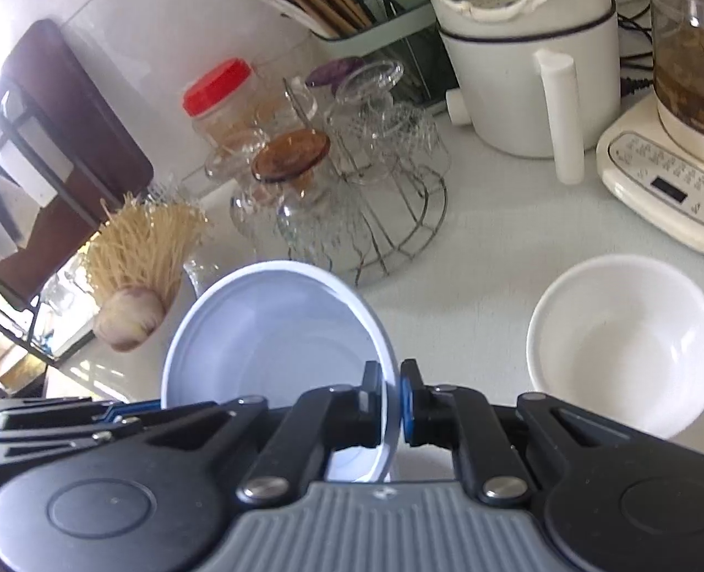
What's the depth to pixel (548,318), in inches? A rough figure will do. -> Pixel (548,318) sits about 9 in away.
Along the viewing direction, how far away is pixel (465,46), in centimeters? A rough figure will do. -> About 29 cm from the camera.
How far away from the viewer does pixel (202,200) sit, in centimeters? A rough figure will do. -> I'd say 60 cm.
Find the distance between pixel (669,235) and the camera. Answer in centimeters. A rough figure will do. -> About 25 cm from the camera.
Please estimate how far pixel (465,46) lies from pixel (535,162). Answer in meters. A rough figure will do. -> Estimated: 0.13 m.
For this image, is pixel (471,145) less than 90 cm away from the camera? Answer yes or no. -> yes
